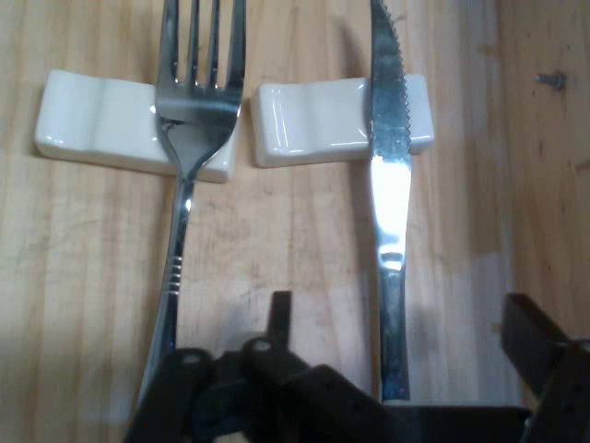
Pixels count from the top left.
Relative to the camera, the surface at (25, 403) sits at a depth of 21.2 cm.
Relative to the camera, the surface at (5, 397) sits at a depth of 21.1 cm.
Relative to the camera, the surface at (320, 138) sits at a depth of 23.3 cm.
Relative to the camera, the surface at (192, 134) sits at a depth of 21.7 cm.
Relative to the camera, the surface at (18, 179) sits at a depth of 22.6 cm.
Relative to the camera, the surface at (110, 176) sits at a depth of 23.2 cm.
